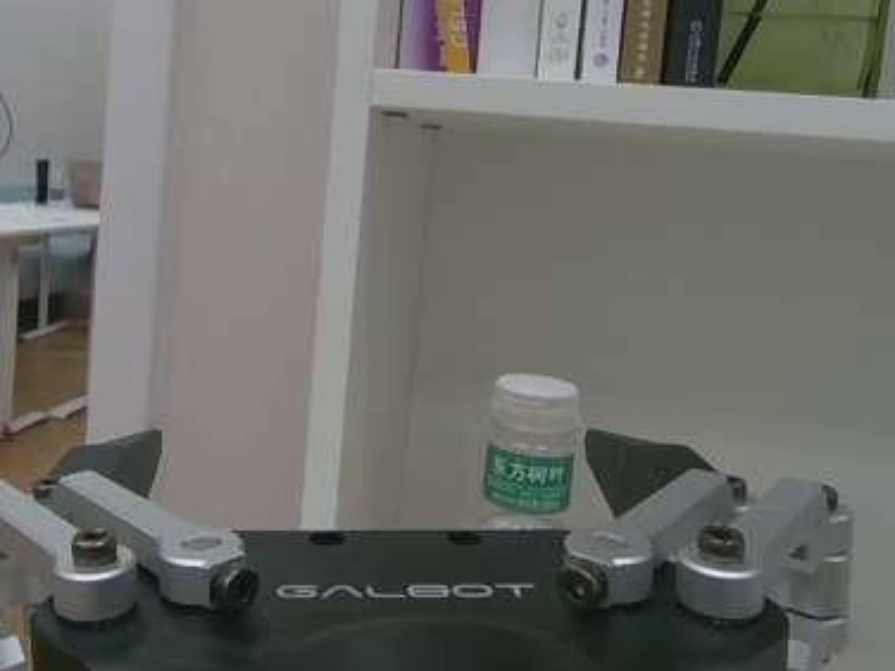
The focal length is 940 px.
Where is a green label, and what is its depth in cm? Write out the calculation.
Pixel: (532, 484)
Opposite edges: (485, 476), (570, 487)
Span in pixels = √((570 − 485)² + (487 − 476)²) = 86 px
Actual span ≈ 3.9 cm
Distance from the camera = focal length × actual span / span in pixels = 940 × 3.9 / 86 = 42.6 cm
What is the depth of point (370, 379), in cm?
52.5
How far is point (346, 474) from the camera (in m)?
0.48
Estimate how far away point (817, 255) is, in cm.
62.0
